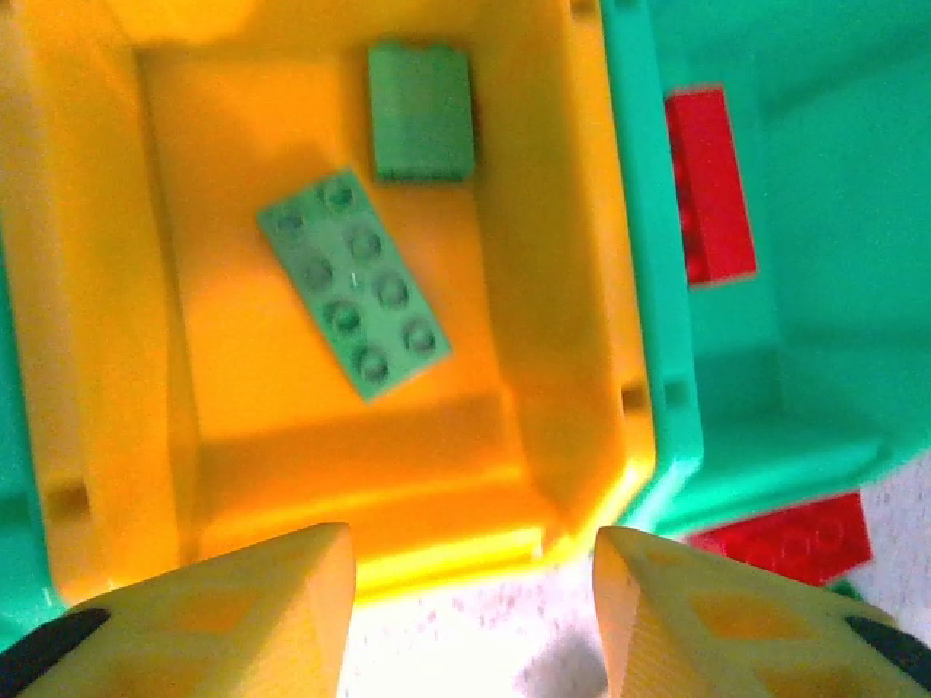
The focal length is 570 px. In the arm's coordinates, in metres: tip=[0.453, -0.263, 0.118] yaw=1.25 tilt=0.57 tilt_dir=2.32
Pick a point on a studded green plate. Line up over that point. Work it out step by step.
Studded green plate: at (354, 301)
Spot straight below the gripper: (391, 459)
Error right in the picture ≈ -0.013 m
Error up in the picture ≈ 0.048 m
Picture right, in the arm's axes = (cos(yaw), sin(yaw)) = (cos(1.25), sin(1.25)) = (0.315, 0.949)
Picture up, in the arm's axes = (-sin(yaw), cos(yaw)) = (-0.949, 0.315)
Move = error right × picture right + error up × picture up = -0.013 × (0.315, 0.949) + 0.048 × (-0.949, 0.315) = (-0.050, 0.003) m
New position = tip + move = (0.453, -0.263) + (-0.050, 0.003) = (0.403, -0.260) m
Distance to move = √((-0.050)² + 0.003²) = 0.050 m
Lined up before the move (within 0.02 m)? 0.050 ≥ 0.02, so no
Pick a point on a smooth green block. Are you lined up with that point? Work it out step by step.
Smooth green block: at (419, 109)
Spot straight below the gripper: (391, 459)
Error right in the picture ≈ 0.006 m
Error up in the picture ≈ 0.108 m
Picture right, in the arm's axes = (cos(yaw), sin(yaw)) = (cos(1.25), sin(1.25)) = (0.315, 0.949)
Picture up, in the arm's axes = (-sin(yaw), cos(yaw)) = (-0.949, 0.315)
Move = error right × picture right + error up × picture up = 0.006 × (0.315, 0.949) + 0.108 × (-0.949, 0.315) = (-0.101, 0.040) m
New position = tip + move = (0.453, -0.263) + (-0.101, 0.040) = (0.352, -0.223) m
Distance to move = √((-0.101)² + 0.040²) = 0.109 m
Lined up (within 0.02 m)? 0.109 ≥ 0.02, so no
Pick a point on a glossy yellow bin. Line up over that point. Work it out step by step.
Glossy yellow bin: at (602, 291)
Spot straight below the gripper: (391, 459)
Error right in the picture ≈ 0.036 m
Error up in the picture ≈ 0.047 m
Picture right, in the arm's axes = (cos(yaw), sin(yaw)) = (cos(1.25), sin(1.25)) = (0.315, 0.949)
Picture up, in the arm's axes = (-sin(yaw), cos(yaw)) = (-0.949, 0.315)
Move = error right × picture right + error up × picture up = 0.036 × (0.315, 0.949) + 0.047 × (-0.949, 0.315) = (-0.033, 0.049) m
New position = tip + move = (0.453, -0.263) + (-0.033, 0.049) = (0.420, -0.214) m
Distance to move = √((-0.033)² + 0.049²) = 0.059 m
Lined up before the move (within 0.02 m)? 0.059 ≥ 0.02, so no
